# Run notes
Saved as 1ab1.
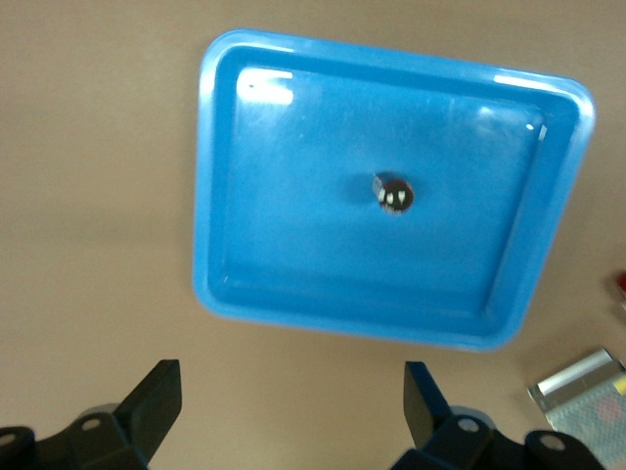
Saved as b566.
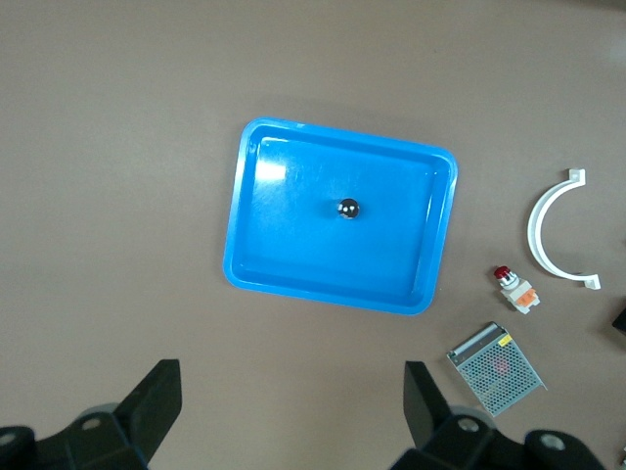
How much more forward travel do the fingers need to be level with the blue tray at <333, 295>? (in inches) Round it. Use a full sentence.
The fingertips would draw level with the blue tray at <333, 295> after a forward move of 17 inches.
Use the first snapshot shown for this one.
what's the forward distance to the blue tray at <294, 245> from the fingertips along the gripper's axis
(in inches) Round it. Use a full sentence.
The remaining forward travel before the fingers are even with the blue tray at <294, 245> is 9 inches.
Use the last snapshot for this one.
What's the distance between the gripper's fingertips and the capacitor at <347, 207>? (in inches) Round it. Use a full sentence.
Measured at the fingertips, my distance to the capacitor at <347, 207> is 16 inches.
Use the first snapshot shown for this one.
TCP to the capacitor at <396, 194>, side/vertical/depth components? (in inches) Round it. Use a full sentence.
In the tool frame, the capacitor at <396, 194> is offset from the fingertips by 3 inches right, 3 inches up and 6 inches forward.
